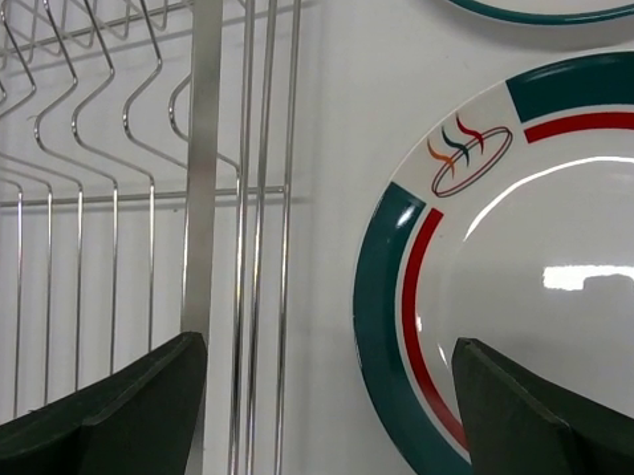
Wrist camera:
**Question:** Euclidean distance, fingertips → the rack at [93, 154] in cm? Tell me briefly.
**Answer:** The fingertips are 28.3 cm from the rack.

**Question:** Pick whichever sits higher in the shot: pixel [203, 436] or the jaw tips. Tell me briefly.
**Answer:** In the shot, the jaw tips appear higher than pixel [203, 436].

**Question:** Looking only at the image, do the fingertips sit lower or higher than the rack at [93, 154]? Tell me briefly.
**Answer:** The fingertips are lower in the image.

